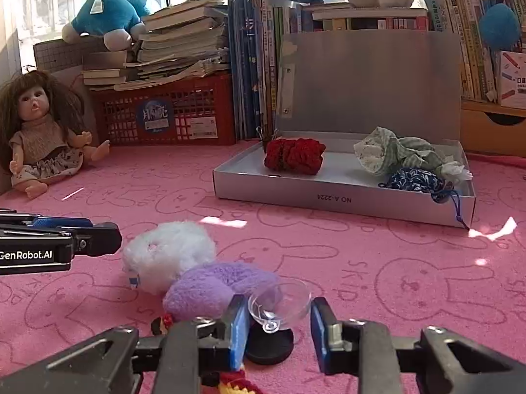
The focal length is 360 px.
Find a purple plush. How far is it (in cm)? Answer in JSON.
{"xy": [216, 288], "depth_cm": 21.5}
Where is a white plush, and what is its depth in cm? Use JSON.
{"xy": [167, 254], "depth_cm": 24.6}
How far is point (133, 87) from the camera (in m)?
0.611
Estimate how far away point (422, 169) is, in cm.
40.1
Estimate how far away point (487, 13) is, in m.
0.462
